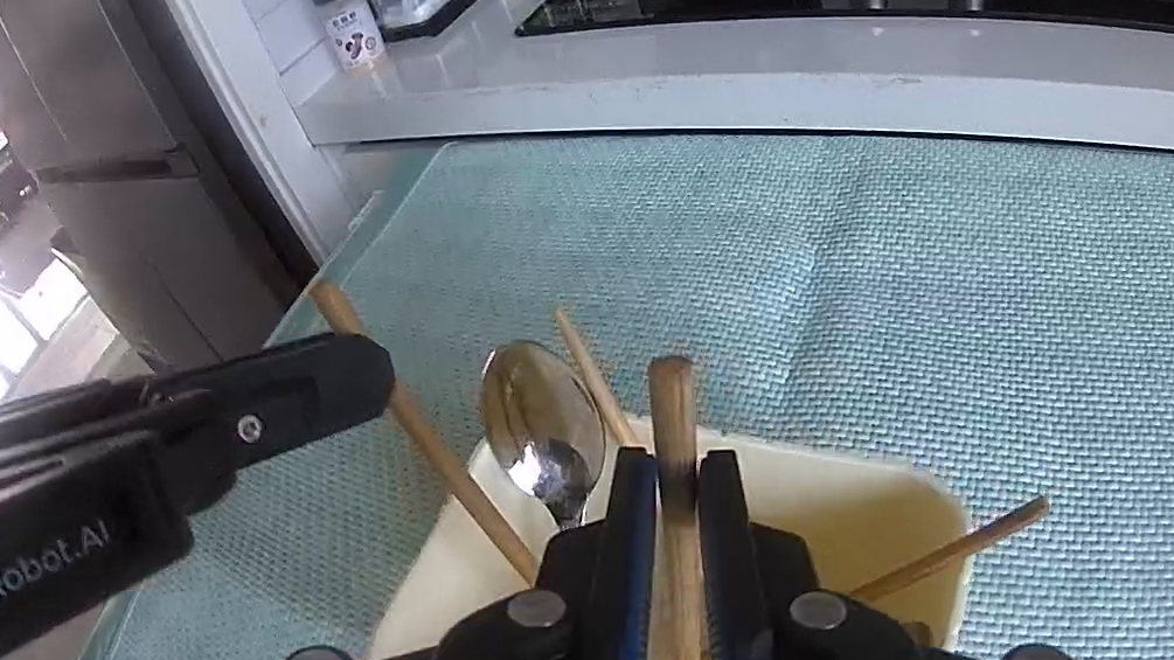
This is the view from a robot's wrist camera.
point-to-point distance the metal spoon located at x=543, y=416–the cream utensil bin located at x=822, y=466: 88 mm
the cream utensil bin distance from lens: 207 mm
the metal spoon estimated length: 58 mm
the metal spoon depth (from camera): 223 mm
